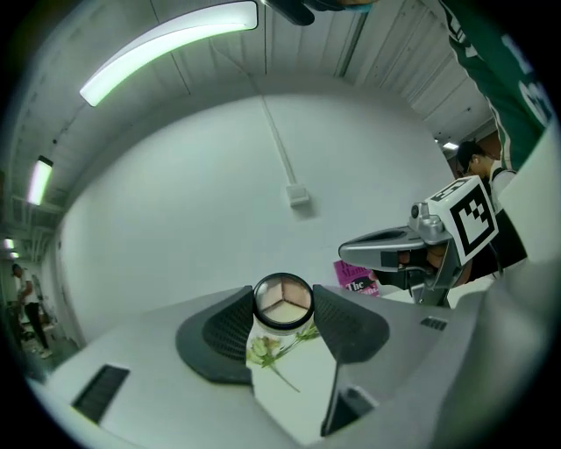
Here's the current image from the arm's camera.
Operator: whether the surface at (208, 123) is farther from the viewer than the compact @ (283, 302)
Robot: yes
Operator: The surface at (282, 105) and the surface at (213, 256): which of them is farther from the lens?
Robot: surface at (282, 105)
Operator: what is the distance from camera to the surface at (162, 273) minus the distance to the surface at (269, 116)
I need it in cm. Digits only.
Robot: -15.4
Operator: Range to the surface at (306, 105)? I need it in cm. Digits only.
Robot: 72.0
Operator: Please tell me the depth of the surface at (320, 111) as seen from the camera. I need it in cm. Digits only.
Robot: 71.6
